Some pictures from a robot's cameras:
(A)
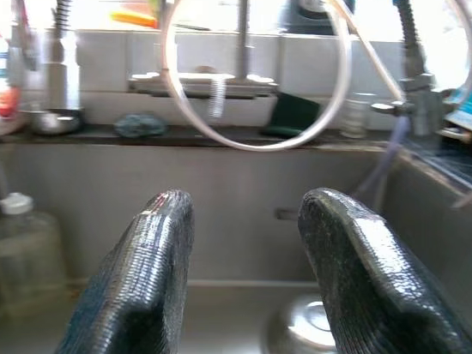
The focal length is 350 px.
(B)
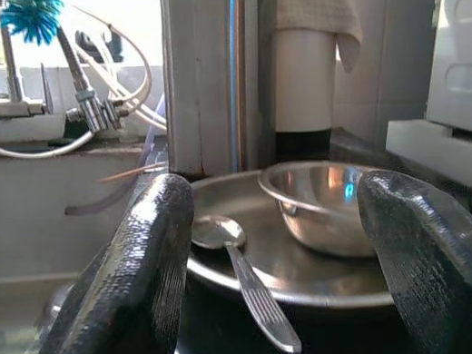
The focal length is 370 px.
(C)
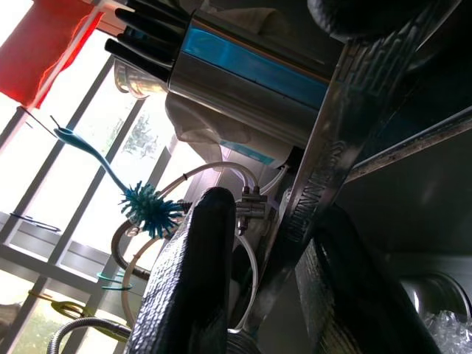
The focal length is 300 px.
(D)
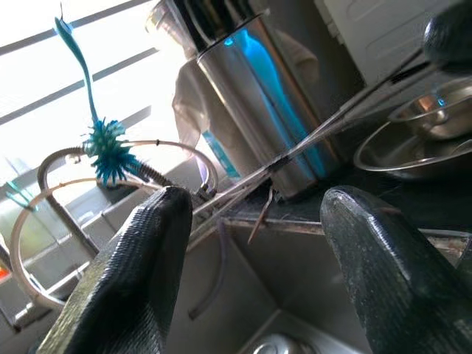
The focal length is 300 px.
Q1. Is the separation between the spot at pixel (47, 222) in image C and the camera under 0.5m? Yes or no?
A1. no

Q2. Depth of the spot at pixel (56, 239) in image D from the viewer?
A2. ~0.517m

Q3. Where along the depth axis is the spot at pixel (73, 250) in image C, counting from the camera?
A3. ~0.594m

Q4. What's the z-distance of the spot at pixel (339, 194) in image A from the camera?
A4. ~0.091m

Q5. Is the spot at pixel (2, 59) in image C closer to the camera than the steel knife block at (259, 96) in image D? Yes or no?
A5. no

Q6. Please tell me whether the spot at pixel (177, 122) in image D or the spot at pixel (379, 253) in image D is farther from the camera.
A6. the spot at pixel (177, 122) in image D

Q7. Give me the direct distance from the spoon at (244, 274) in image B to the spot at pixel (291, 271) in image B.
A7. ~0.059m

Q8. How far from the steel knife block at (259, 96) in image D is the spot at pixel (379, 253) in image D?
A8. ~0.353m

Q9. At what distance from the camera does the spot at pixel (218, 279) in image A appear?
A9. ~0.516m

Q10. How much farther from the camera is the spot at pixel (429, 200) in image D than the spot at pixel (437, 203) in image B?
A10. 0.173m

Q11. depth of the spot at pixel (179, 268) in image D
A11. ~0.085m

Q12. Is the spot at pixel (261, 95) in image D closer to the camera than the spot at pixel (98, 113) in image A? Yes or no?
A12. yes

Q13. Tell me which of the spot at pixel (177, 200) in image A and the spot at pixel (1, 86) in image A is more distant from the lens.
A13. the spot at pixel (1, 86) in image A

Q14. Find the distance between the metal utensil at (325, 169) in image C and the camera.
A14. ~0.061m

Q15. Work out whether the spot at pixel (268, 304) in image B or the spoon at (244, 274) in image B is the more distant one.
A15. the spoon at (244, 274) in image B

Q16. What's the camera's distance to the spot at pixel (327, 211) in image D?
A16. ~0.097m

